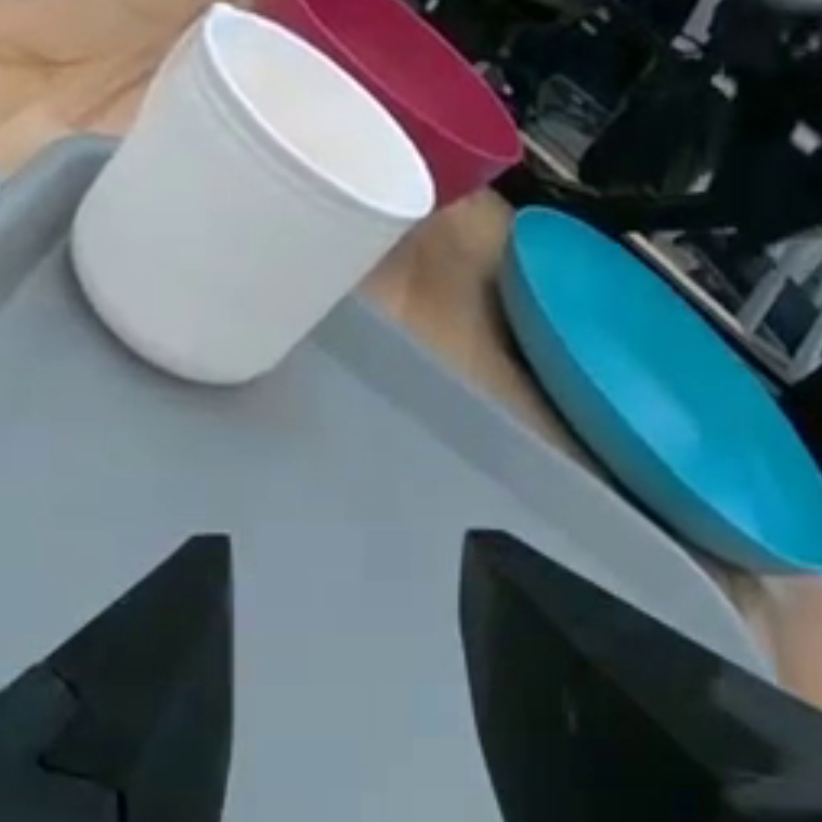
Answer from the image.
Q1. Suppose the picture is shown in a mirror. Does the cup then appear on the right?
A1. yes

Q2. If someone accidentally deleted half the image and the cup vanished, which half went, right or left?
A2. left

